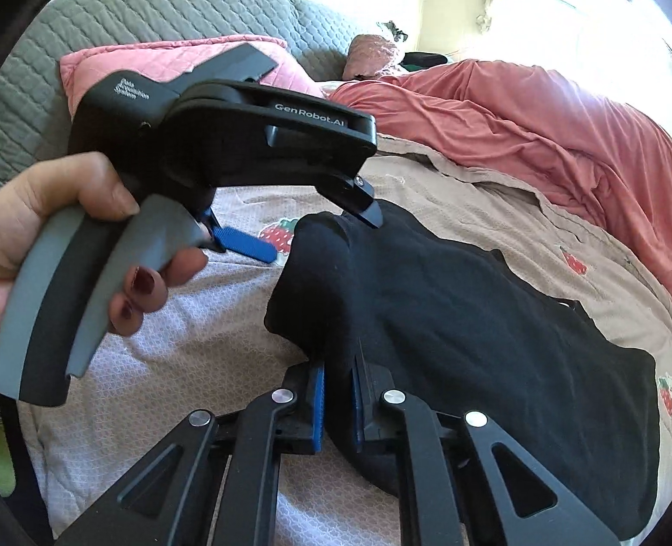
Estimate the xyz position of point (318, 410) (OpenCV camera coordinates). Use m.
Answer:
(-0.005, 0.042, 0.074)

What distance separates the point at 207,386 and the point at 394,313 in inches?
4.86

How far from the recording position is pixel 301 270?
134 millimetres

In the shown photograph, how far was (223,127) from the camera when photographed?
7.8 cm

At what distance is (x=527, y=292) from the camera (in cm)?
19.2

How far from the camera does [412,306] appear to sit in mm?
168

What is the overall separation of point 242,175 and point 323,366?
0.088 metres

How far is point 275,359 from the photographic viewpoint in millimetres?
153

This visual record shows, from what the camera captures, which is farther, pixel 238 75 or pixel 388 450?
pixel 238 75

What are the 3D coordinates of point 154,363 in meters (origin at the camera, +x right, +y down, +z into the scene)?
(-0.118, 0.058, 0.137)

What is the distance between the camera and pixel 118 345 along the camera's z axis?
138mm

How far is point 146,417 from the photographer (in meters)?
0.109

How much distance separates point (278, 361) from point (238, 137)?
12.4 cm

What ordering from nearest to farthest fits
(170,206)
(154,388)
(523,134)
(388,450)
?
(388,450)
(170,206)
(154,388)
(523,134)

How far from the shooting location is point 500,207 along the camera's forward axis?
0.369 meters

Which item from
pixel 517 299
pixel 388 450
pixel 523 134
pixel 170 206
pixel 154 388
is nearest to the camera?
pixel 388 450

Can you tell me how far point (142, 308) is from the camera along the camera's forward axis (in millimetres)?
85

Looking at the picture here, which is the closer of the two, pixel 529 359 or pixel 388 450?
pixel 388 450

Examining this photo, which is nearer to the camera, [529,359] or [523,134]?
[529,359]

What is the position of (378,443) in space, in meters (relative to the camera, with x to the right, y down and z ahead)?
(0.012, 0.047, 0.063)

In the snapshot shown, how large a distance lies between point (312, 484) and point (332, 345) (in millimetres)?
75

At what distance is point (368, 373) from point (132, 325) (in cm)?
9.6

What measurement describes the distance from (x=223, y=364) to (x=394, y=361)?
0.335 feet
